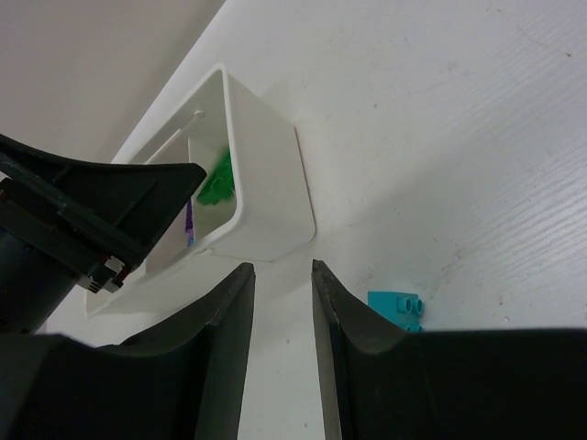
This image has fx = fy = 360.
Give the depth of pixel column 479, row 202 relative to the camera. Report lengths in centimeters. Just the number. 22.2
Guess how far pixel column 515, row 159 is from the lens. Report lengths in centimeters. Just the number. 21.2
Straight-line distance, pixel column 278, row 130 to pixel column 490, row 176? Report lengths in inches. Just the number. 6.7
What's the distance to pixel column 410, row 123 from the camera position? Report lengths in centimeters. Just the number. 26.4
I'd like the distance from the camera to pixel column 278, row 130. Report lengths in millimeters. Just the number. 311
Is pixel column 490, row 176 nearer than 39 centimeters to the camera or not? yes
